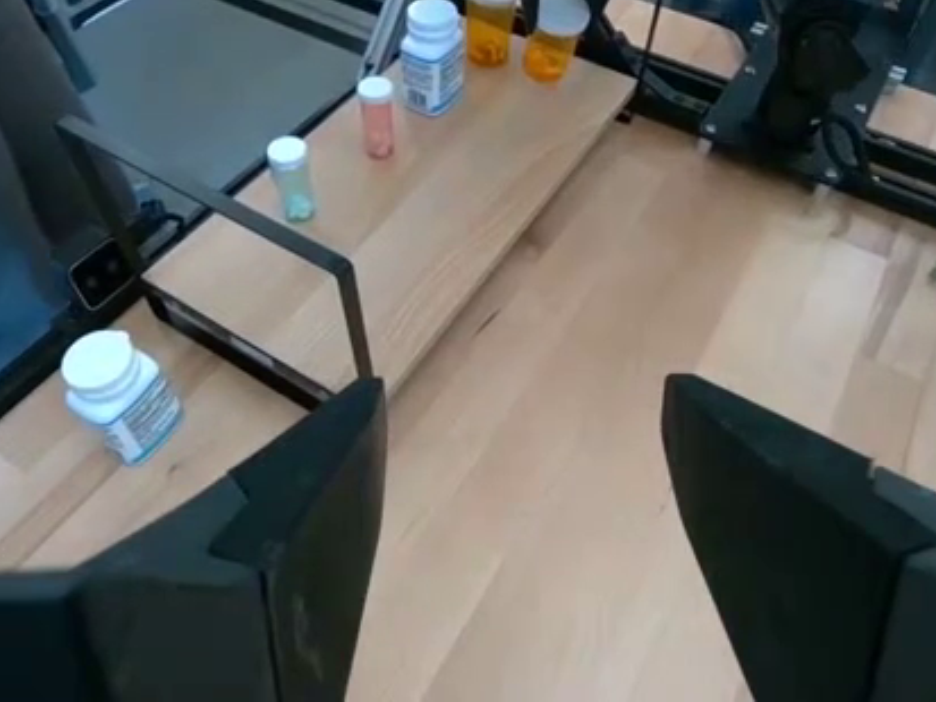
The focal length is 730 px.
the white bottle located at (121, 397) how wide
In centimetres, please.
Just about 4.9 cm.

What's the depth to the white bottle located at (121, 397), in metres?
That's 0.422 m.

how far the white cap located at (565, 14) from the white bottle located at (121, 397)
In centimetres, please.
Around 42.3 cm.

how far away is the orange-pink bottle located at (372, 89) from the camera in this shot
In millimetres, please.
It's roughly 549 mm from the lens.

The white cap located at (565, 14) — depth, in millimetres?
Depth: 573 mm.

